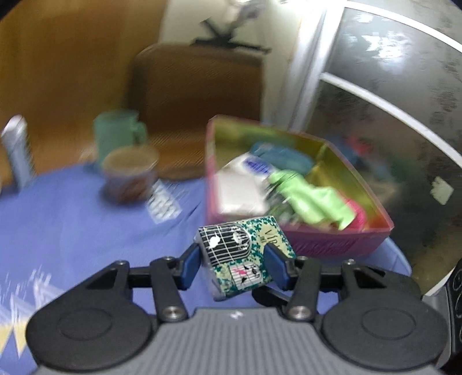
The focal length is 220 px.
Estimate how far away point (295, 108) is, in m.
0.651
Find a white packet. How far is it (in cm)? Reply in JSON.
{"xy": [239, 187], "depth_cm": 33.3}
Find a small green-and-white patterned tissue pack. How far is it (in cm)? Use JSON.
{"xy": [240, 253], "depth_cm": 13.7}
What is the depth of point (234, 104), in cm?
51.7
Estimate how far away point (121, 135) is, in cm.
32.6
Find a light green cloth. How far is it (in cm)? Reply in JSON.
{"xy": [311, 199], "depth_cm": 33.7}
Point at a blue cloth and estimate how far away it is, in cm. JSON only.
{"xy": [87, 231], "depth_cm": 23.1}
